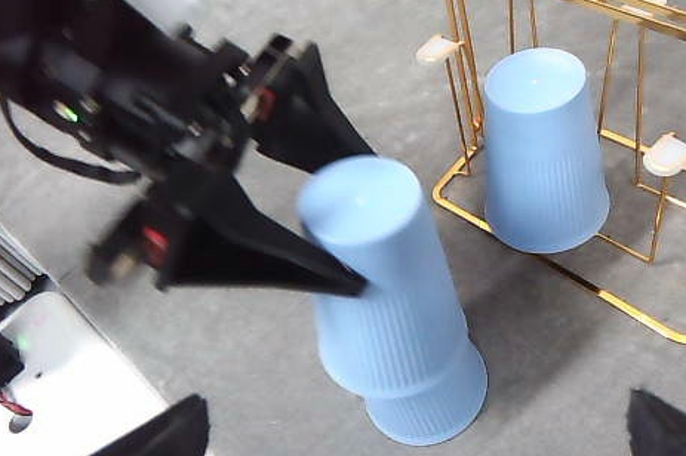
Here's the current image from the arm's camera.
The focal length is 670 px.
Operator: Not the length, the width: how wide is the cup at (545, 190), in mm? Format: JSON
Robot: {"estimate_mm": 67}
